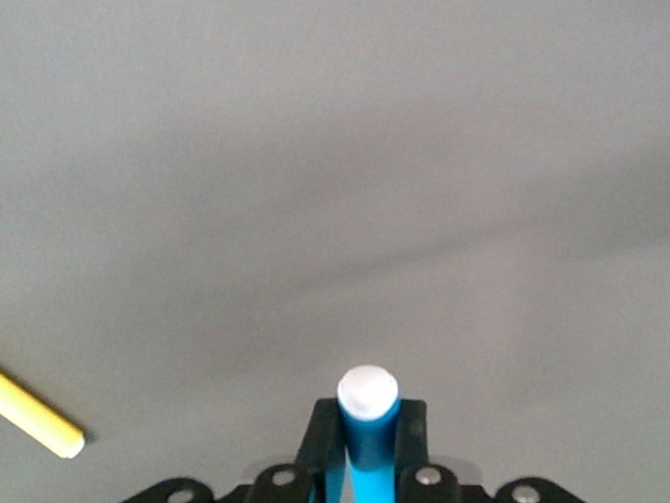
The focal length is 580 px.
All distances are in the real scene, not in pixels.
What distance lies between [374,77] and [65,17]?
123 millimetres

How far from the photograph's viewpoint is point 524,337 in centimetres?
29.9

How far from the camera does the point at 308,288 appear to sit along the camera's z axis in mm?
294

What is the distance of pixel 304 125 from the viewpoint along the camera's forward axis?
249 mm

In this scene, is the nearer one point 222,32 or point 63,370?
point 222,32

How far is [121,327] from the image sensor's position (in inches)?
12.55

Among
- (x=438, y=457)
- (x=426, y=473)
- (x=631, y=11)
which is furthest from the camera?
(x=438, y=457)

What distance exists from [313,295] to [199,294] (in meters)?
0.058

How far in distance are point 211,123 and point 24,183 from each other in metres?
0.095

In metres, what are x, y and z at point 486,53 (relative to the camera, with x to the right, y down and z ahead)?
(0.061, -0.080, 0.225)

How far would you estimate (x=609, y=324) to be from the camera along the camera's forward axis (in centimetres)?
29.0

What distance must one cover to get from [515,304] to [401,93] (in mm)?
124

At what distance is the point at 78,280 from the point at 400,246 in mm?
163

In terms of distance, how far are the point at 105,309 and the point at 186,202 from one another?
0.081m

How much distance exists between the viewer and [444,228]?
0.269 meters

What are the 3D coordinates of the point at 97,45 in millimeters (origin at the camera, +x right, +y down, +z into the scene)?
(-95, -83, 240)

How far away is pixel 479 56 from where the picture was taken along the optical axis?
0.226m

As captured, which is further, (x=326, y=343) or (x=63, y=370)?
(x=63, y=370)

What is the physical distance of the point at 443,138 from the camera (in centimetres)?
24.6

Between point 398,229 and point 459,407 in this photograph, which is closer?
point 398,229

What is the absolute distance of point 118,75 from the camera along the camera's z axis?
246 mm

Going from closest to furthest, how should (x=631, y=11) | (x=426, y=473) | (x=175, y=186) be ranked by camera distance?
1. (x=426, y=473)
2. (x=631, y=11)
3. (x=175, y=186)

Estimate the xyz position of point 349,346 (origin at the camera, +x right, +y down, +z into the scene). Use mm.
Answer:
(8, 51, 312)
